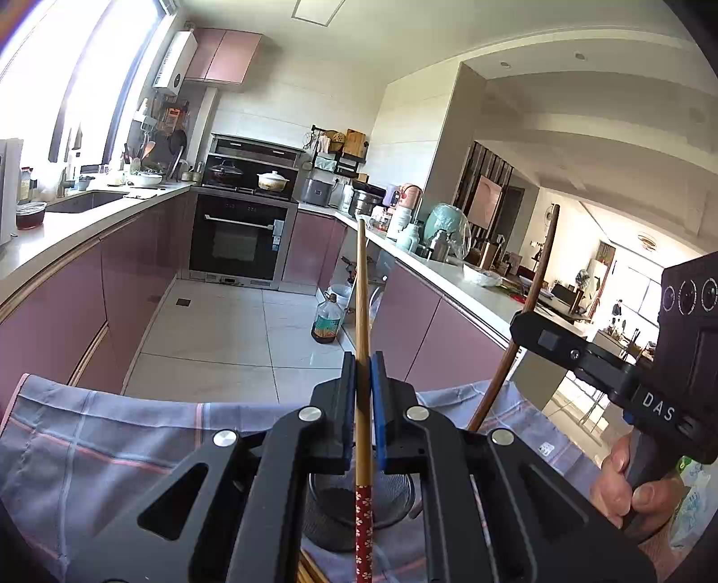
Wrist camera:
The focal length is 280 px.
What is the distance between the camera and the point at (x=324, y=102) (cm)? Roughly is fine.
Its depth is about 225 cm.
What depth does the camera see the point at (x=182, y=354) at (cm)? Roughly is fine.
Close to 126 cm.
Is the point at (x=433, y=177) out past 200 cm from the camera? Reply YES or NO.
NO.
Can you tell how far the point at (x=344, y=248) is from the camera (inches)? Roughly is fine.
Estimated at 83 in.
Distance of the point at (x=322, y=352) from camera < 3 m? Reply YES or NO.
YES.
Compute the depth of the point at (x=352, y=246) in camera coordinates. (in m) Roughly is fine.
I'd say 2.00 m.
